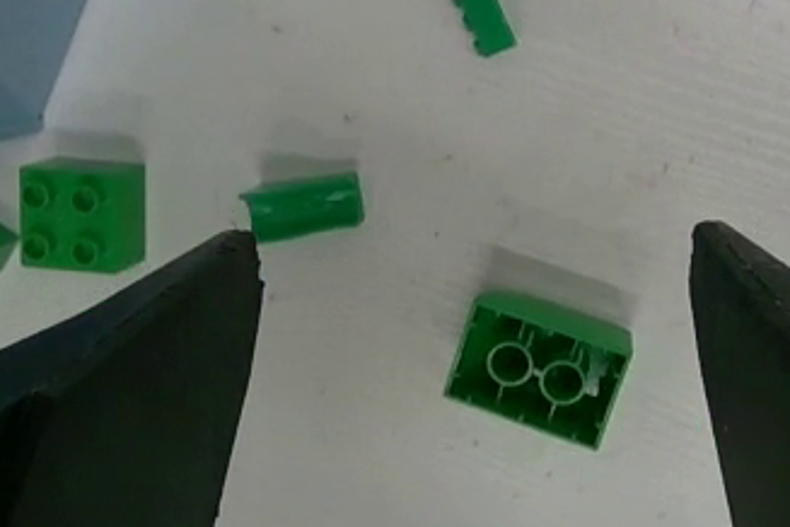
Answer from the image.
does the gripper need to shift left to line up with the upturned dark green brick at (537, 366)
no

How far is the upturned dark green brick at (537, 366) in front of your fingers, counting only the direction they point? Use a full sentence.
In the gripper's forward direction, the gap from the tips to the upturned dark green brick at (537, 366) measures 4 centimetres.

